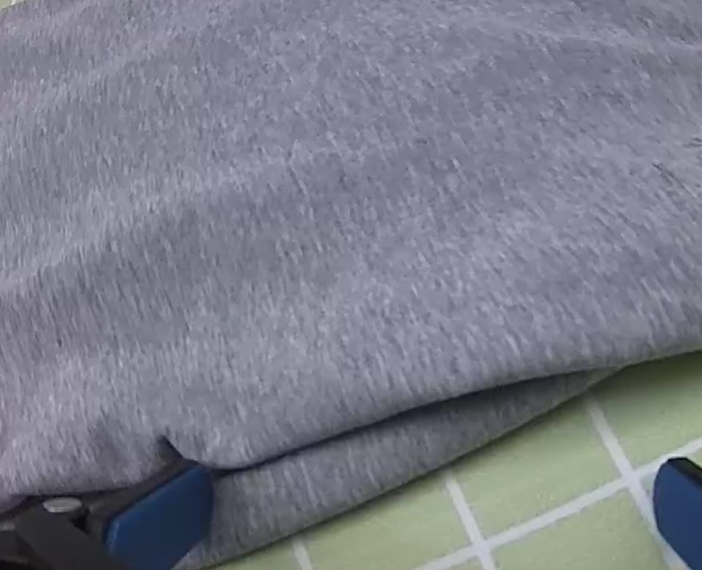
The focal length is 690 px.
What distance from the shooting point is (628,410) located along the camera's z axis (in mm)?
153

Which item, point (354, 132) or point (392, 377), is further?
point (354, 132)

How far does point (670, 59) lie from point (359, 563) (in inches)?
6.57

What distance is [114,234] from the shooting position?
0.194 metres

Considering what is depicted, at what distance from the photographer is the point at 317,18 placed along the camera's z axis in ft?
0.746

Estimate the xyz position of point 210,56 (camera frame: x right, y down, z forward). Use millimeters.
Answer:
(-50, -78, 226)

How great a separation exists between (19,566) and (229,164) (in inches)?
5.61

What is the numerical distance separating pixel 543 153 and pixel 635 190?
2.9cm

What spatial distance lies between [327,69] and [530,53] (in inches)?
2.52

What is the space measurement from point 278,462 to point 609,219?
99 mm

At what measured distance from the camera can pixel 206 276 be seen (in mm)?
181

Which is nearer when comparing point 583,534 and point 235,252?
point 583,534

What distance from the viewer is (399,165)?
0.622 ft

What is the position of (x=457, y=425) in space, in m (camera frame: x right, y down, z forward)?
(0.024, 0.032, 0.153)

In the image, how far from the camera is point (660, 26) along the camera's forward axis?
0.652 feet

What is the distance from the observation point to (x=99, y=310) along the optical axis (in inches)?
7.13

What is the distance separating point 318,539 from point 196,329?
0.199ft

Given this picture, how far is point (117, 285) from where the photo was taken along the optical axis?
0.184 meters

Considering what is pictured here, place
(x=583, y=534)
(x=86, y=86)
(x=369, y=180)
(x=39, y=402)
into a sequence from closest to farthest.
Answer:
(x=583, y=534), (x=39, y=402), (x=369, y=180), (x=86, y=86)

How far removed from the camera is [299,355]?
0.531 ft

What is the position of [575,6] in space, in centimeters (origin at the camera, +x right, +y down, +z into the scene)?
(7.3, -9.4, 20.8)

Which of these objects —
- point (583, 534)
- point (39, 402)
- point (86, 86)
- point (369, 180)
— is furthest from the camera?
point (86, 86)

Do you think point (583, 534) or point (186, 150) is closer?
point (583, 534)
